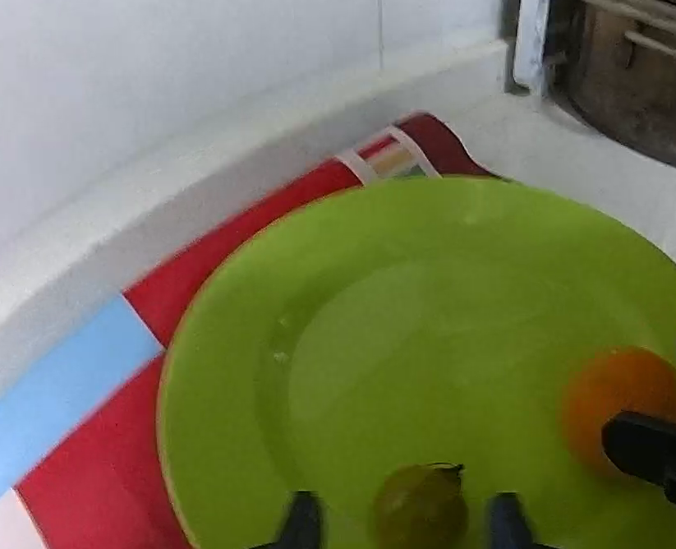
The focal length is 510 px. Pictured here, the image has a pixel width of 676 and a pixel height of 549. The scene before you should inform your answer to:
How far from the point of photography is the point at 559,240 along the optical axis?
215 mm

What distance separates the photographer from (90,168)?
196mm

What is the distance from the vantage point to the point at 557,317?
0.638 ft

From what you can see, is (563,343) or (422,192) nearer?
(563,343)

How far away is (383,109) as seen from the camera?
0.952 feet

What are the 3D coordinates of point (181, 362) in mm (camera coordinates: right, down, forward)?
(-58, 30, 179)

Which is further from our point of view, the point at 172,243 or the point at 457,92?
the point at 457,92

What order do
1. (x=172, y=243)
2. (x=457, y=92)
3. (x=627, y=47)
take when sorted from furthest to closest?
(x=457, y=92)
(x=627, y=47)
(x=172, y=243)

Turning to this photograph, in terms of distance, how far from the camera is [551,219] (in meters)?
0.22

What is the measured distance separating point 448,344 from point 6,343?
0.597 feet

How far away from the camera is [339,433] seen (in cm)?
16.7

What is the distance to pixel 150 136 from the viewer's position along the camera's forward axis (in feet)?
0.69

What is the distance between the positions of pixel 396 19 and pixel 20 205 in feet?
0.76

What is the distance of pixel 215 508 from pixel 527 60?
35.9 cm

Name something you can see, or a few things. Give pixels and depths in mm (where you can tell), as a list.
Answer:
- small green fruit (420, 514): 124 mm
- green plate (411, 280): 215 mm
- orange (617, 408)

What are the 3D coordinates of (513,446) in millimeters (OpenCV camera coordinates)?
(60, 58, 157)

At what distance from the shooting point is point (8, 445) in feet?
0.56

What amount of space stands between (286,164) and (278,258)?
6.2 centimetres
